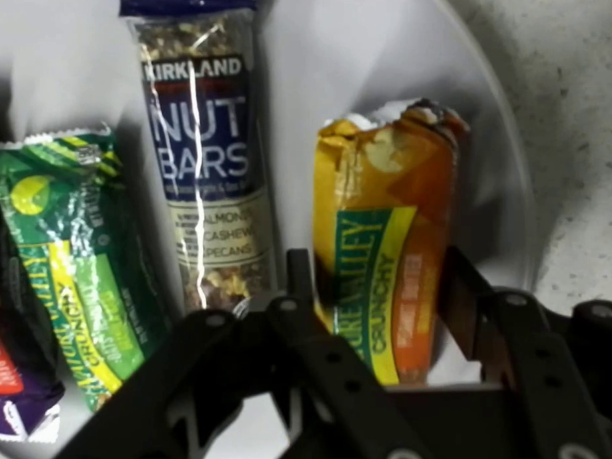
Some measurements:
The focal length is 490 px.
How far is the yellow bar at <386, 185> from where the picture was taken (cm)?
13.7 centimeters
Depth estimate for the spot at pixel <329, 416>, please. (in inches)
3.2 inches
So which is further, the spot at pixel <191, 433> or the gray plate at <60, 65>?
the gray plate at <60, 65>
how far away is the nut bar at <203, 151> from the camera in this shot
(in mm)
153 millimeters
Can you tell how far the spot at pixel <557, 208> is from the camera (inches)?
6.9 inches
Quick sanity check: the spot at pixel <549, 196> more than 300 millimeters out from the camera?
no
